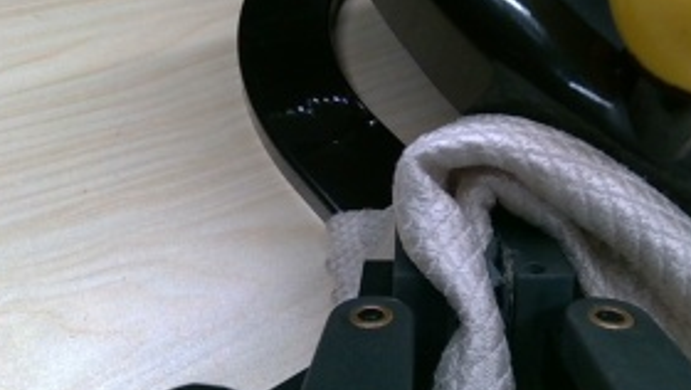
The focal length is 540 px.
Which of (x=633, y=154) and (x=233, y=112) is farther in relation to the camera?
(x=233, y=112)

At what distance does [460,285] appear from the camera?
3.17 inches

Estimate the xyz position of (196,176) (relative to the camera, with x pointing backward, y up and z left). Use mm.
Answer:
(-205, 7, 54)

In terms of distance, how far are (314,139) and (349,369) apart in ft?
0.484

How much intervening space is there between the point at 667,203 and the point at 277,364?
0.122m

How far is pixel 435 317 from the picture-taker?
8.3 centimetres

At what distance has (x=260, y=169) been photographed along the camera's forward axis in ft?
0.677

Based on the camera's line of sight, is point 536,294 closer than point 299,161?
Yes

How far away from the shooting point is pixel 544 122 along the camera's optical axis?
0.086 meters

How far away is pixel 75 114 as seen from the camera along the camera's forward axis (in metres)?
0.222

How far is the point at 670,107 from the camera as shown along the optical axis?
7.0cm

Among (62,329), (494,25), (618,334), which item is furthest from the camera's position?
(62,329)

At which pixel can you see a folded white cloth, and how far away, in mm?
[593,193], 79 mm

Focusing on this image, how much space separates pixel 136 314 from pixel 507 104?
136 millimetres

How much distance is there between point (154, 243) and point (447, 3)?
0.458 ft

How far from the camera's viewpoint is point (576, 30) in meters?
0.079

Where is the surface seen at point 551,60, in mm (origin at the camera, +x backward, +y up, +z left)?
(-79, 21, -32)

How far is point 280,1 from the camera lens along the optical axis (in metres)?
0.247
